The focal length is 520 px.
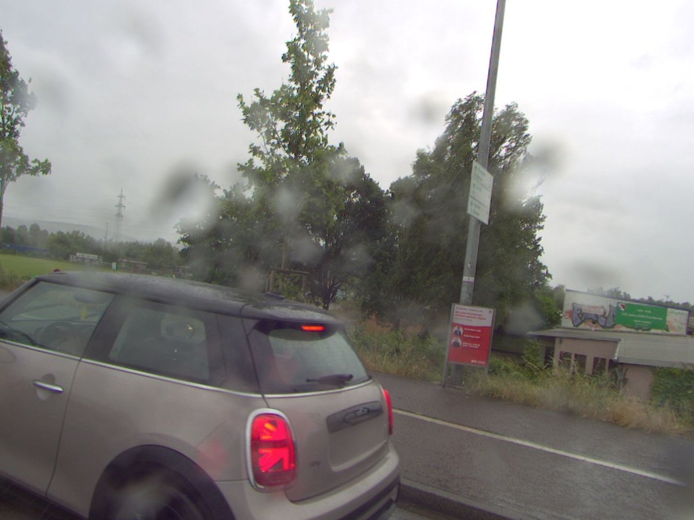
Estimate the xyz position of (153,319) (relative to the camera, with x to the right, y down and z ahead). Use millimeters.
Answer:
(-1027, 304, 2689)

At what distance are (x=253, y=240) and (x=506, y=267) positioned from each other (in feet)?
64.3

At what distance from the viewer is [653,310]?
49870 mm

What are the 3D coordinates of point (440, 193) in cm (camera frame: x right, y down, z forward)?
(589, -404, 3368)

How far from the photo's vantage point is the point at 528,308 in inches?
1993

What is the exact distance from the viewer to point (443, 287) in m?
32.8

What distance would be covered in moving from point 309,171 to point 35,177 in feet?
36.4

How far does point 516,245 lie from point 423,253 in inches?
269

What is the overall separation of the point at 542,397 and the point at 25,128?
61.3 feet

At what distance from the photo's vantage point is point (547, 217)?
53239mm

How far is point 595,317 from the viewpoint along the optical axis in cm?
5203

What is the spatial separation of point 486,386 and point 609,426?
1.62 m

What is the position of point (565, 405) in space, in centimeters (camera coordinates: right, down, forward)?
(305, 197, 742)

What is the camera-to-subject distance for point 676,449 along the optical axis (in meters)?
6.07

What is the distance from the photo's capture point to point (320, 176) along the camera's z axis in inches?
433

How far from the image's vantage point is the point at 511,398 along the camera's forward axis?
766cm

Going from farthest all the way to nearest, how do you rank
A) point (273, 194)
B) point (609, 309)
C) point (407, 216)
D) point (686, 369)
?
point (609, 309), point (407, 216), point (686, 369), point (273, 194)

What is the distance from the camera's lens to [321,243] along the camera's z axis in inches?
1856

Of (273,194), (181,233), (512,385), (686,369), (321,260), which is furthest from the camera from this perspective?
(181,233)

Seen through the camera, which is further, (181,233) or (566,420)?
(181,233)

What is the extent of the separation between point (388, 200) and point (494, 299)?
1119cm

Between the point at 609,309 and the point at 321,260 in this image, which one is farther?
the point at 609,309
